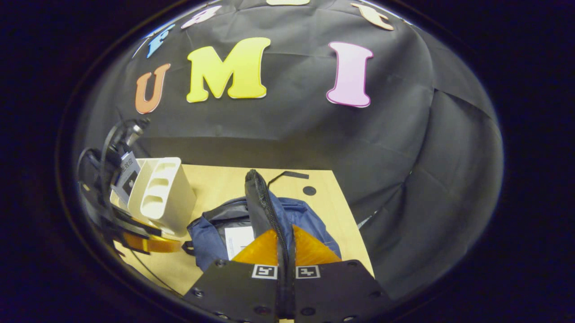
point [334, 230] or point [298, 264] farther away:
Point [334, 230]
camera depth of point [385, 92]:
38.4 cm
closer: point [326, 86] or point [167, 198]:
Point [167, 198]
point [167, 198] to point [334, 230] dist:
51.2 cm
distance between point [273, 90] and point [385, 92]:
43.0 cm
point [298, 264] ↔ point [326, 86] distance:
55.4 cm
